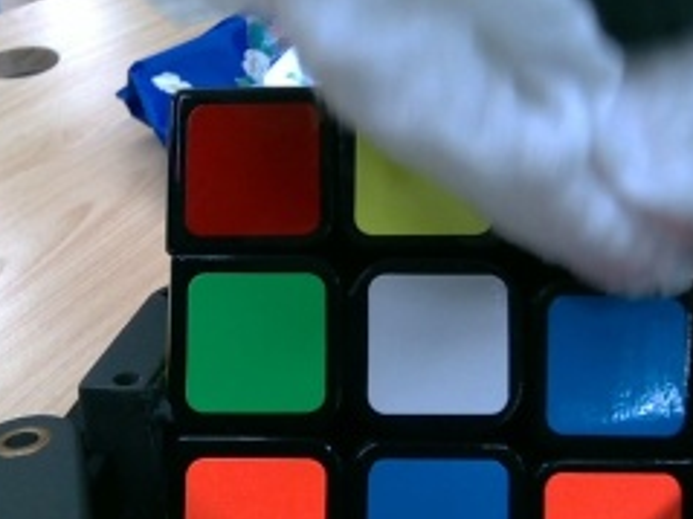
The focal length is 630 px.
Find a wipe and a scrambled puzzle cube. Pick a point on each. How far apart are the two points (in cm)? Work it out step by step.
Wipe: pixel (552, 123), depth ≈ 6.1 cm
Scrambled puzzle cube: pixel (436, 398), depth ≈ 7.3 cm
Difference in the image plane ≈ 3.0 cm
Depth difference = 7.3 − 6.1 = 1.2 cm
Straight-line distance = √(difference in the image plane² + depth difference²) = √(3.0² + 1.2²) = 3.2 cm
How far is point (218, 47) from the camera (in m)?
0.331
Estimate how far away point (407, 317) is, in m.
0.072
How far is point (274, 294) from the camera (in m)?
0.073
